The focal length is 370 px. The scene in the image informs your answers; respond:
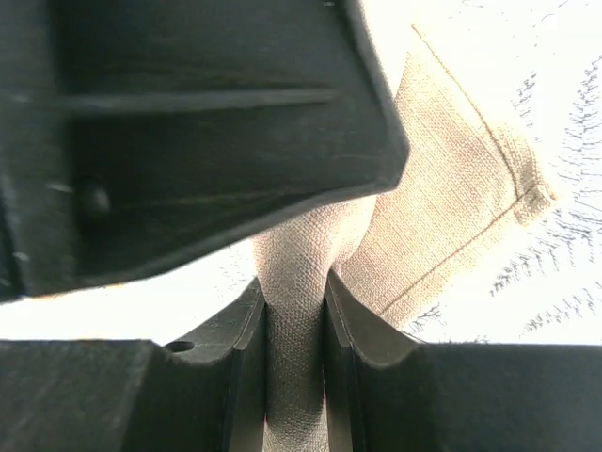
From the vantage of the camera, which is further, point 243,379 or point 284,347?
point 284,347

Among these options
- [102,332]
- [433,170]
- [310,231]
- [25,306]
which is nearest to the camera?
[310,231]

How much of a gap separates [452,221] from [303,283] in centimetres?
6.1

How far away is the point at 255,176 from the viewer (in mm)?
69

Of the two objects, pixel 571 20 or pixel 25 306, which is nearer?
pixel 571 20

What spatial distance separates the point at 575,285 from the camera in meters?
0.124

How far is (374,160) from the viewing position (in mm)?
84

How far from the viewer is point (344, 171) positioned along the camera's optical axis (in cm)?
8.1

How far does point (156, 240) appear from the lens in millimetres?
57

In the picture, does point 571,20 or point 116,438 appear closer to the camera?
point 116,438

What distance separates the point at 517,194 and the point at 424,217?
31 millimetres

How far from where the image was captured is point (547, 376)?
3.2 centimetres

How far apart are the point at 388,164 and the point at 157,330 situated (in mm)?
162

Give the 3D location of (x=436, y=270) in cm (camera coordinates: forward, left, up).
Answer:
(13.8, -5.1, -1.5)

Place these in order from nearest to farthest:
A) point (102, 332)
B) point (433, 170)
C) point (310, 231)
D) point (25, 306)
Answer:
point (310, 231), point (433, 170), point (102, 332), point (25, 306)

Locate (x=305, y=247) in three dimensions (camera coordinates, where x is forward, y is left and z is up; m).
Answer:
(0.109, -0.001, -0.005)

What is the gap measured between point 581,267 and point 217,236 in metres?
0.125

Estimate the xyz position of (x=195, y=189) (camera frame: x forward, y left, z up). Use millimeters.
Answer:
(64, 18, 7)

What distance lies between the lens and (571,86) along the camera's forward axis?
0.380 ft

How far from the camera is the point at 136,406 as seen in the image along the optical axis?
0.109 feet

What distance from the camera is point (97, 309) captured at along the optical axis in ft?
0.693

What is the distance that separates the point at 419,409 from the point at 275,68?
54mm

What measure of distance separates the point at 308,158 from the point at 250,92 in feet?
0.060
